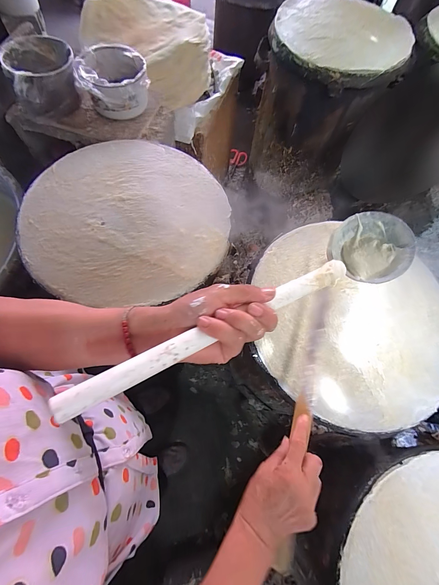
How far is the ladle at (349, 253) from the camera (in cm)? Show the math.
Edge pixels: (58, 424), (397, 217)
Real size ≈ 38.4 cm
Size in pixels = sqrt((397 - 58)^2 + (424 - 217)^2) = 397 px
Focal length ≈ 270 px
Distance from the camera = focal length * real size / size in pixels = 270 * 38.4 / 397 = 26.1 cm
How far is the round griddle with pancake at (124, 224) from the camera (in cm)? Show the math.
Edge pixels: (17, 224), (230, 224)
Real size ≈ 40.7 cm
Size in pixels = 230 - 17 = 213 px
Distance from the camera = focal length * real size / size in pixels = 270 * 40.7 / 213 = 51.6 cm
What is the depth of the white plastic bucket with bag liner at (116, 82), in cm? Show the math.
Edge pixels: (114, 43), (114, 120)
Real size ≈ 18.0 cm
Size in pixels = 120 - 43 = 77 px
Distance from the camera = focal length * real size / size in pixels = 270 * 18.0 / 77 = 63.1 cm
